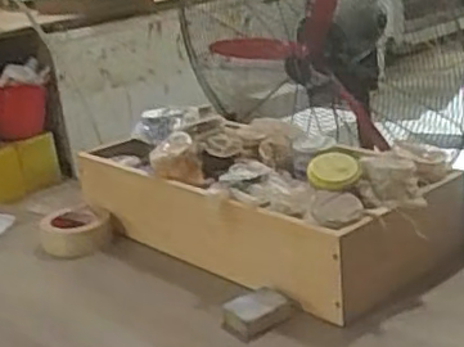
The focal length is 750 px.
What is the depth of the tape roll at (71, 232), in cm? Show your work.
Opposite edges: (37, 231), (114, 231)
Actual size ≈ 12.1 cm
Apparent size = 114 - 37 = 77 px
Depth = focal length × actual size / apparent size = 750 × 12.1 / 77 = 117.9 cm
